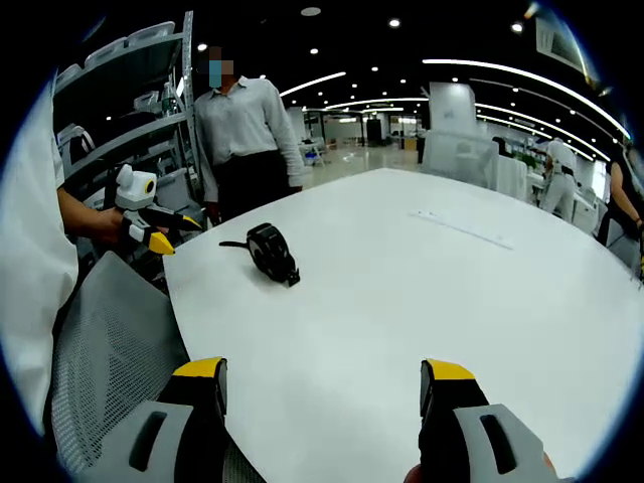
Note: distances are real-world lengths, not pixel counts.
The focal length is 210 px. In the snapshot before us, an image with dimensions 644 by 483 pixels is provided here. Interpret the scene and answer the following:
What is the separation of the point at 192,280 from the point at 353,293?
1.063 feet

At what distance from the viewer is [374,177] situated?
32.45 inches

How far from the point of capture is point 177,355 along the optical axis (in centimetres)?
24.8

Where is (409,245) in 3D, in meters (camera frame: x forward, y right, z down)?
(0.380, 0.157, -0.019)

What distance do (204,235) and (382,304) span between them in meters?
0.552

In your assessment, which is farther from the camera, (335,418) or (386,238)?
(386,238)

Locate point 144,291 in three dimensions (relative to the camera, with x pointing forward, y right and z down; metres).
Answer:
(0.289, -0.339, 0.068)

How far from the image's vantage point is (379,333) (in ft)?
0.769

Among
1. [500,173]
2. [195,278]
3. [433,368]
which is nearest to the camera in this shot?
[433,368]

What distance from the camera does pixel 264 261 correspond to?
353mm

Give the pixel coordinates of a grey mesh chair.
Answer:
[112,343]

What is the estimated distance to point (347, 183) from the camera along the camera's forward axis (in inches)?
31.41

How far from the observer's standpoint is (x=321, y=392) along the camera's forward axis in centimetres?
18.2

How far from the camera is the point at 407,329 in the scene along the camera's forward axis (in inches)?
9.18

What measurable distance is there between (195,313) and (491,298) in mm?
464

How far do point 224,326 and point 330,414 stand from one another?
0.185m

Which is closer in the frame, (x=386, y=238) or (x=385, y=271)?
(x=385, y=271)

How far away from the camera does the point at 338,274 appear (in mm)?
335
